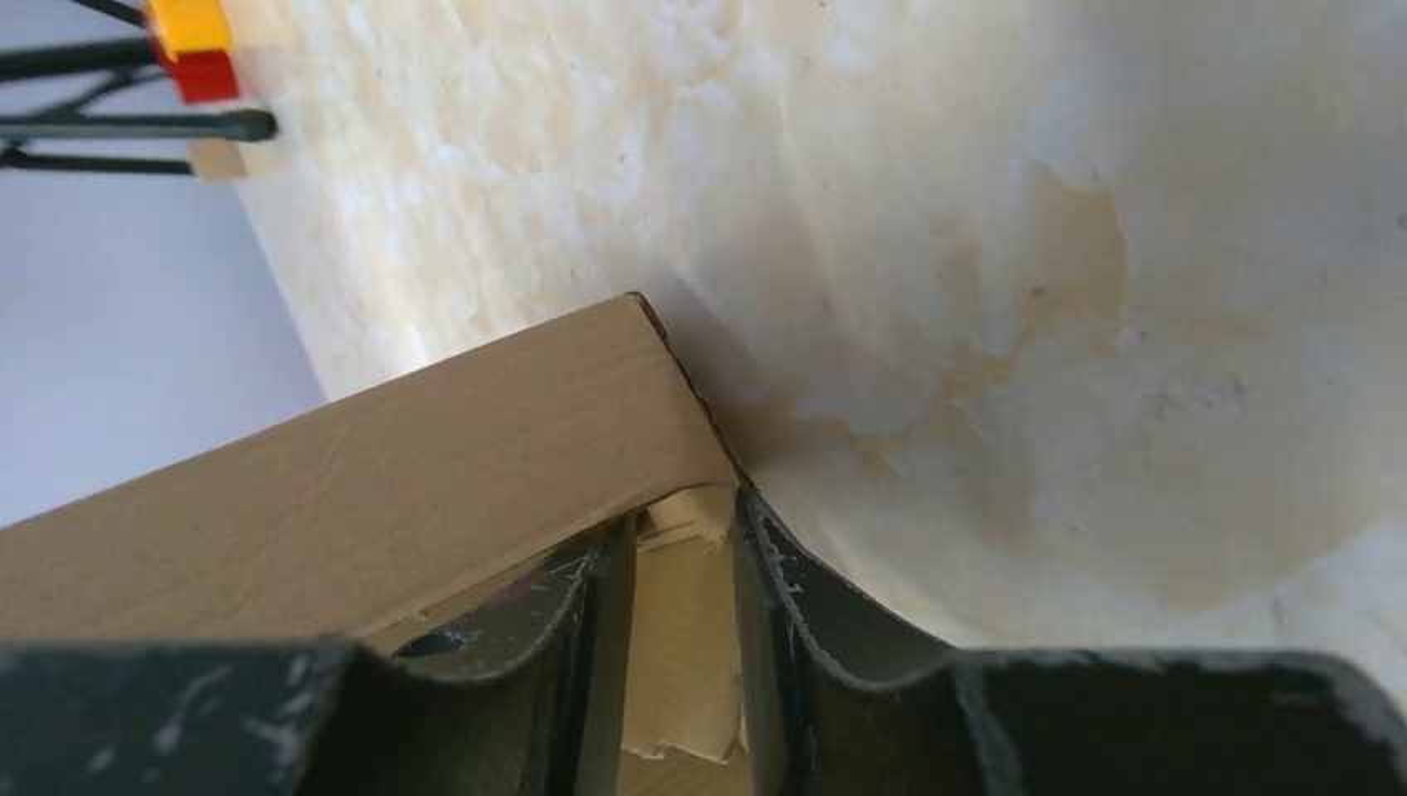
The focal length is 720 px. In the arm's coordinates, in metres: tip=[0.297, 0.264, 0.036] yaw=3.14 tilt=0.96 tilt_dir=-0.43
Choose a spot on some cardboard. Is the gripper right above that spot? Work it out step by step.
Cardboard: at (344, 526)
Where the gripper would land: (759, 466)
Gap right in the image ≈ -0.017 m
Gap up in the image ≈ 0.013 m (measured parallel to the ground, though from here the point appears below the landing spot)
Image right, in the arm's axes = (cos(yaw), sin(yaw)) = (cos(3.14), sin(3.14)) = (-1.000, 0.002)
Image up, in the arm's axes = (-sin(yaw), cos(yaw)) = (-0.002, -1.000)
Move = gap right × image right + gap up × image up = -0.017 × (-1.000, 0.002) + 0.013 × (-0.002, -1.000) = (0.017, -0.013) m
Goal = tip + move = (0.297, 0.264) + (0.017, -0.013) = (0.314, 0.251) m
Distance to move = √(0.017² + (-0.013)²) = 0.021 m
Lined up (within 0.02 m)? 0.021 ≥ 0.02, so no
